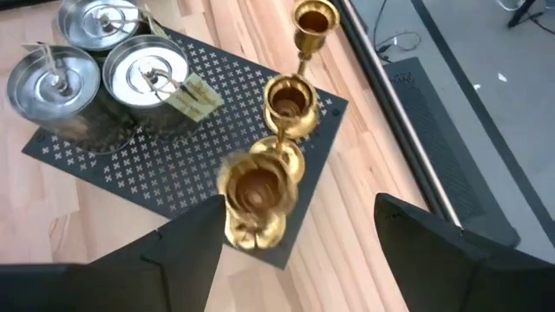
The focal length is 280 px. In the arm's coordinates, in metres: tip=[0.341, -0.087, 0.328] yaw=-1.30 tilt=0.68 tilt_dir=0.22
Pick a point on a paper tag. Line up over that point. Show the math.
Paper tag: at (195, 100)
Where the gripper would land: (272, 240)
Error right in the image ≈ -0.079 m
Error up in the image ≈ 0.113 m
Image right, in the arm's axes = (cos(yaw), sin(yaw)) = (cos(-1.30), sin(-1.30)) = (0.267, -0.964)
Image up, in the arm's axes = (-sin(yaw), cos(yaw)) = (0.964, 0.267)
Move = error right · image right + error up · image up = -0.079 · (0.267, -0.964) + 0.113 · (0.964, 0.267) = (0.088, 0.106) m
Target = tip + move = (0.341, -0.087) + (0.088, 0.106) = (0.429, 0.019) m
Length of the move = √(0.088² + 0.106²) = 0.138 m
Lined up before the move (within 0.02 m)? 0.138 ≥ 0.02, so no
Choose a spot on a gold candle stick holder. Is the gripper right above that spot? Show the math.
Gold candle stick holder: at (290, 94)
Where the gripper would land: (272, 240)
Error right in the image ≈ 0.001 m
Error up in the image ≈ 0.083 m
Image right, in the arm's axes = (cos(yaw), sin(yaw)) = (cos(-1.30), sin(-1.30)) = (0.267, -0.964)
Image up, in the arm's axes = (-sin(yaw), cos(yaw)) = (0.964, 0.267)
Move = error right · image right + error up · image up = 0.001 · (0.267, -0.964) + 0.083 · (0.964, 0.267) = (0.080, 0.021) m
Target = tip + move = (0.341, -0.087) + (0.080, 0.021) = (0.421, -0.066) m
Length of the move = √(0.080² + 0.021²) = 0.083 m
Lined up (within 0.02 m)? 0.083 ≥ 0.02, so no
